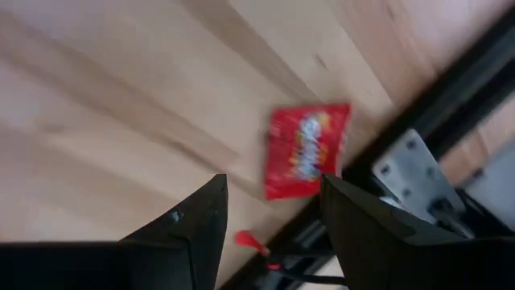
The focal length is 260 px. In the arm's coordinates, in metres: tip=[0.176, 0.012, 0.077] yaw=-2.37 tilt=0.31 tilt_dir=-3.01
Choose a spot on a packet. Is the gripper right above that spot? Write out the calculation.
Packet: pixel (306, 159)
Going straight down, the gripper lands at: (238, 105)
Offset right in the image: about 0.053 m
Offset up in the image: about -0.050 m
Image right, in the arm's axes = (cos(yaw), sin(yaw)) = (cos(-2.37), sin(-2.37)) = (-0.717, -0.697)
Image up, in the arm's axes = (-sin(yaw), cos(yaw)) = (0.697, -0.717)
Move = offset right * image right + offset up * image up = 0.053 * (-0.717, -0.697) + (-0.050) * (0.697, -0.717) = (-0.073, -0.001) m
New position = tip + move = (0.176, 0.012) + (-0.073, -0.001) = (0.103, 0.011) m
Length of the move = sqrt((-0.073)^2 + (-0.001)^2) = 0.073 m
Lined up (within 0.02 m)? 0.073 >= 0.02, so no
